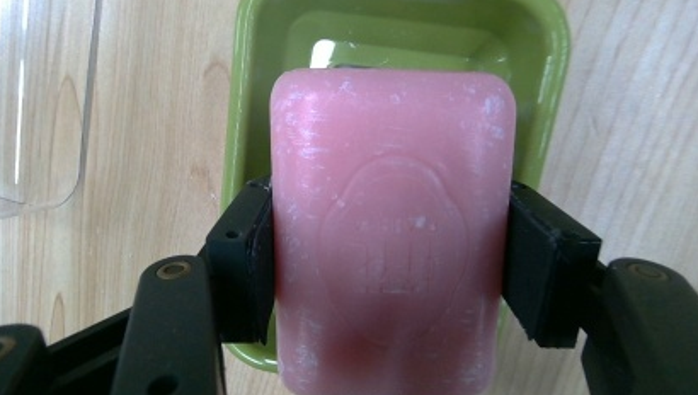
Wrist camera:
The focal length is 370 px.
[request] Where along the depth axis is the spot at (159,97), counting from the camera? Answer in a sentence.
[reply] In camera coordinates, the spot at (159,97) has a depth of 5.7in.
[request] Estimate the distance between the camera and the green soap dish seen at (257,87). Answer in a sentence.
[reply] The green soap dish seen at (257,87) has a depth from the camera of 4.2in.
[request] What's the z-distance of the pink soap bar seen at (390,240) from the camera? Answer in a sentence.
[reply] The distance between the lens and the pink soap bar seen at (390,240) is 2.6in.
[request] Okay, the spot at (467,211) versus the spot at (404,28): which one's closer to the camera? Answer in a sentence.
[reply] Comparing how far the spot at (467,211) and the spot at (404,28) are from the camera, the nearer is the spot at (467,211).
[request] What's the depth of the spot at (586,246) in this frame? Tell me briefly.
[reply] The spot at (586,246) sits 2.5in from the camera.
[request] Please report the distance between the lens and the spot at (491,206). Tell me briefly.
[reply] The scene depth at the spot at (491,206) is 2.8in.
